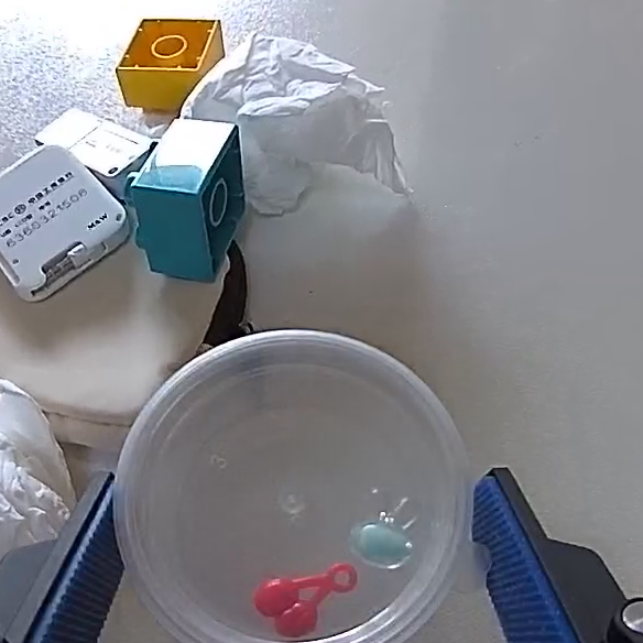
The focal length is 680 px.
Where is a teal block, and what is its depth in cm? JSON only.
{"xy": [184, 197], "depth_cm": 16.2}
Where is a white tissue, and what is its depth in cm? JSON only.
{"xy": [300, 108], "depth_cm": 19.1}
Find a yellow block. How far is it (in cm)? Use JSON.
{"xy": [165, 58], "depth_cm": 22.6}
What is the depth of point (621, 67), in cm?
25.1
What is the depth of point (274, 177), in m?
0.201
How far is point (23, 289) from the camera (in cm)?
17.8
